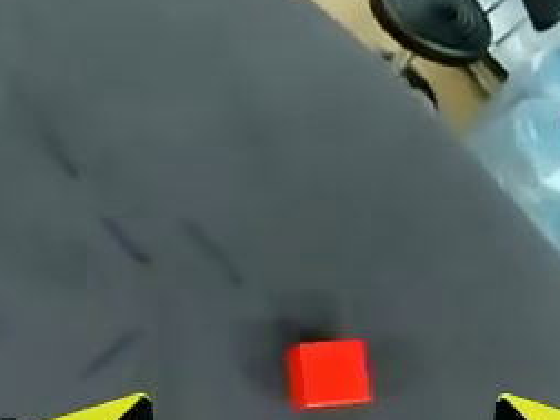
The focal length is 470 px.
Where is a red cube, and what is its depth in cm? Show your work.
Pixel: (330, 374)
Edge pixels: (326, 343), (332, 405)
Size in the image = √((332 - 326)² + (405 - 343)²) = 62 px
Actual size ≈ 2.9 cm
Depth = focal length × actual size / size in the image = 470 × 2.9 / 62 = 22.0 cm
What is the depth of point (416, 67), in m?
1.37
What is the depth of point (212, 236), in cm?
24.4
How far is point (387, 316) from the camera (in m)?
0.26
